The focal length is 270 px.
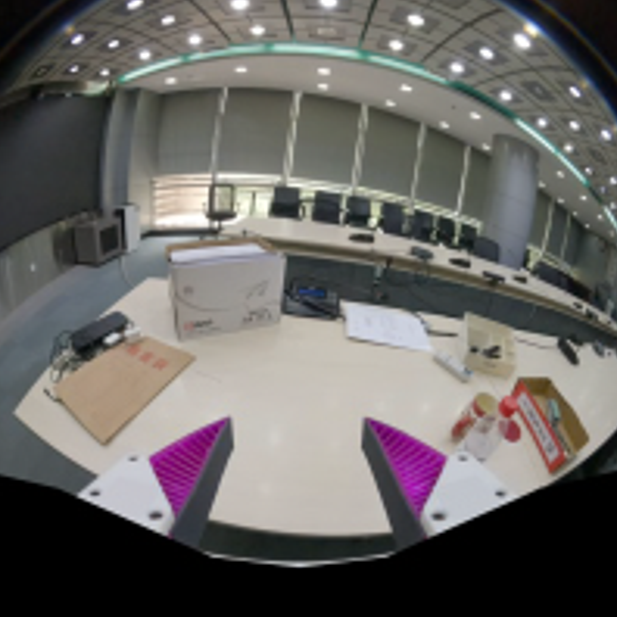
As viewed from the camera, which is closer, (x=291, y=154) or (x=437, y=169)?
(x=291, y=154)

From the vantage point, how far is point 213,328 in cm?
73.0

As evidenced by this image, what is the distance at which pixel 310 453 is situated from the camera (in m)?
0.450

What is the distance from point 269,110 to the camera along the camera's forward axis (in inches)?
159.78

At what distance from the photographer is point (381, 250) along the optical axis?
6.552 ft

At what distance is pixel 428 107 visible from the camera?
330.3 centimetres

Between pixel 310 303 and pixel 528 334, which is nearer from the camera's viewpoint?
pixel 310 303

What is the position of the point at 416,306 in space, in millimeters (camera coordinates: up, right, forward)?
(21, 1013, 2431)

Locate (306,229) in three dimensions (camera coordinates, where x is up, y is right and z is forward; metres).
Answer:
(0.705, -0.011, 2.347)

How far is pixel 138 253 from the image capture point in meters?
3.636

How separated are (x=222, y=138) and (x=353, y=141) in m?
2.511

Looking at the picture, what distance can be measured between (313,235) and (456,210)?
5.104 meters

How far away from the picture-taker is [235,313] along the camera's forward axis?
74.5 cm

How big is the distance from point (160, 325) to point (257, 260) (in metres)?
0.365

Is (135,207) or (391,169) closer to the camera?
(135,207)

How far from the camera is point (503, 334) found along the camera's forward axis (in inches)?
31.07

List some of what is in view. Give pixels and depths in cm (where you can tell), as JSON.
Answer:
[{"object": "brown board", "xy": [123, 384], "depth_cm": 49.8}, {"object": "colourful carton", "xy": [543, 428]}, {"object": "white cardboard box", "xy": [225, 285], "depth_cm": 69.0}, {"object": "pale table", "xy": [278, 394], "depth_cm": 58.0}, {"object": "small white cup-like container", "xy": [487, 353], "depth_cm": 71.6}]

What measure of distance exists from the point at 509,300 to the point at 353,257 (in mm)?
1729
